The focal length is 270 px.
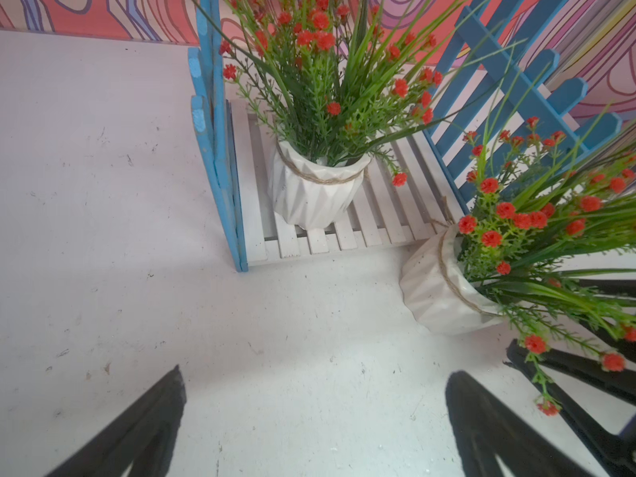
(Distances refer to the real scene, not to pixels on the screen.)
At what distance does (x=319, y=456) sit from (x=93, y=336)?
202mm

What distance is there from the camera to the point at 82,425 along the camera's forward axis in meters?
0.188

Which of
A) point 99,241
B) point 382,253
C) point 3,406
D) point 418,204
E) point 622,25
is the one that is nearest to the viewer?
point 3,406

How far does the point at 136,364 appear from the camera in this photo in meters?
0.210

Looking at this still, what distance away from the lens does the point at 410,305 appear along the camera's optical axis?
28.2 centimetres

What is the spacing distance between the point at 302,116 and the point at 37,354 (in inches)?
10.27

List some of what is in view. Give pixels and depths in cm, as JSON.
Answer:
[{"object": "loose plant", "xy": [436, 285], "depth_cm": 24.3}]

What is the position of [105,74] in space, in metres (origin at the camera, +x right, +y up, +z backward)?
(-0.274, 0.198, -0.334)

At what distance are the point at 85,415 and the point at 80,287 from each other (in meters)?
0.095

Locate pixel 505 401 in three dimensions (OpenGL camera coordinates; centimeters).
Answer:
(18.4, -15.0, -26.8)

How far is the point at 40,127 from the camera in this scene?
28.1 centimetres

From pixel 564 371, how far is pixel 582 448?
0.162 metres

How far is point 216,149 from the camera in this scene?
0.433 ft

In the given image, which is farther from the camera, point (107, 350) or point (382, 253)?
point (382, 253)

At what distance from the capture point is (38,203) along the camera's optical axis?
246mm

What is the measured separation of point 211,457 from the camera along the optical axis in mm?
197

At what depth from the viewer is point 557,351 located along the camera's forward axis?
187 millimetres

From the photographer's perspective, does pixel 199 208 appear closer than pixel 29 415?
No
